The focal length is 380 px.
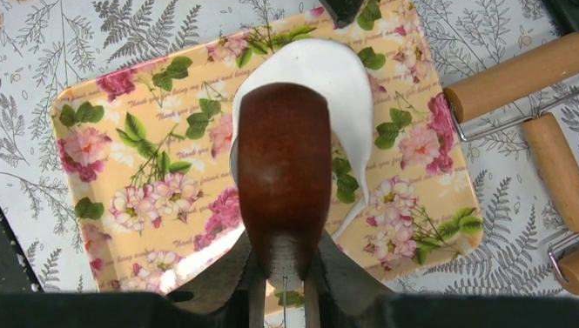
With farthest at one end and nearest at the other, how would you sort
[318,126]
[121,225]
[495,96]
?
[121,225]
[495,96]
[318,126]

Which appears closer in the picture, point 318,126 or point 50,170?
point 318,126

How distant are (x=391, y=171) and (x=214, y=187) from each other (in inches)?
5.49

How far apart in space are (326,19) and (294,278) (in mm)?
241

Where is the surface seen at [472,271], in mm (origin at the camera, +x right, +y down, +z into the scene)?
(144, 85, 293)

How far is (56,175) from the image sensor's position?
1.005ft

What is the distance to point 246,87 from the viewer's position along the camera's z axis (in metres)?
0.298

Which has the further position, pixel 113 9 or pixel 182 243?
pixel 113 9

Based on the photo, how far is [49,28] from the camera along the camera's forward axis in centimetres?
31.5

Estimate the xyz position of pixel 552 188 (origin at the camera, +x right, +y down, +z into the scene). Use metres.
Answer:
(0.197, 0.018, 0.280)

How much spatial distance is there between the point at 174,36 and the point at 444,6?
22.1 centimetres

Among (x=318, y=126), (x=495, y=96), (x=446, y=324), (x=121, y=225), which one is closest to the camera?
(x=446, y=324)

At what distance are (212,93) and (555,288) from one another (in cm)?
31.1

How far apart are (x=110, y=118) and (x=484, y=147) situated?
302 mm

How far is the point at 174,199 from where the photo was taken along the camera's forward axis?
0.976 ft

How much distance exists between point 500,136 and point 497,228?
0.074 metres

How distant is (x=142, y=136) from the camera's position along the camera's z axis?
0.994ft

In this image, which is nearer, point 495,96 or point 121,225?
point 495,96

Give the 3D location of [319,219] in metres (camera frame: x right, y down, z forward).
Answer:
(0.006, 0.011, 0.071)

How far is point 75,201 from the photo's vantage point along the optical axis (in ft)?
0.947

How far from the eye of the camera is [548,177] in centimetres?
28.1

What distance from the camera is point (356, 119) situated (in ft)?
0.943

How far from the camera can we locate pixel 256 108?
63 mm
